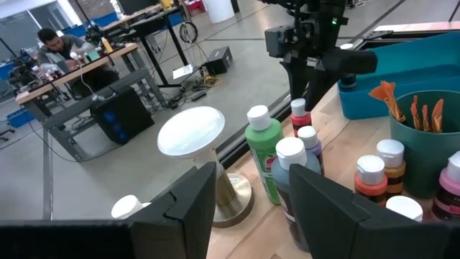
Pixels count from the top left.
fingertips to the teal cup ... 24.3 centimetres
